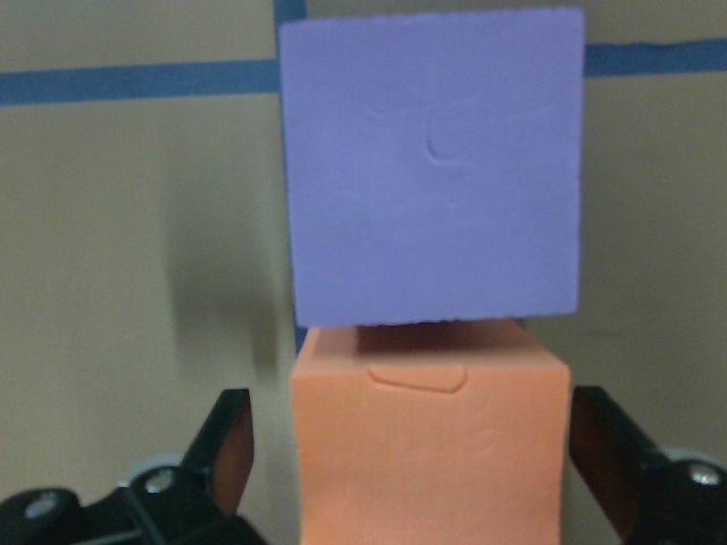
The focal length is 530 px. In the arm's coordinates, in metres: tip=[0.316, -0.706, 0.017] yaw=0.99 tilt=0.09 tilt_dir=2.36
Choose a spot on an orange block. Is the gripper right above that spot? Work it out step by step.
Orange block: at (429, 425)
Going straight down, the gripper lands at: (411, 399)
Error right in the image: about 0.001 m
Error up in the image: about 0.011 m (as if seen from straight overhead; perspective puts the point's pixel below the landing spot)
Image right, in the arm's axes = (cos(yaw), sin(yaw)) = (cos(0.99), sin(0.99)) = (0.549, 0.836)
Image up, in the arm's axes = (-sin(yaw), cos(yaw)) = (-0.836, 0.549)
Move = error right * image right + error up * image up = 0.001 * (0.549, 0.836) + 0.011 * (-0.836, 0.549) = (-0.009, 0.007) m
Target = tip + move = (0.316, -0.706) + (-0.009, 0.007) = (0.307, -0.699) m
Length of the move = sqrt((-0.009)^2 + 0.007^2) = 0.011 m
Lined up (within 0.02 m)? 0.011 < 0.02, so yes
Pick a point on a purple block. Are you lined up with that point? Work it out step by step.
Purple block: at (433, 125)
Going straight down, the gripper lands at: (411, 399)
Error right in the image: about 0.001 m
Error up in the image: about 0.073 m
Image right, in the arm's axes = (cos(yaw), sin(yaw)) = (cos(0.99), sin(0.99)) = (0.549, 0.836)
Image up, in the arm's axes = (-sin(yaw), cos(yaw)) = (-0.836, 0.549)
Move = error right * image right + error up * image up = 0.001 * (0.549, 0.836) + 0.073 * (-0.836, 0.549) = (-0.060, 0.041) m
Target = tip + move = (0.316, -0.706) + (-0.060, 0.041) = (0.256, -0.665) m
Length of the move = sqrt((-0.060)^2 + 0.041^2) = 0.073 m
Lined up (within 0.02 m)? 0.073 >= 0.02, so no
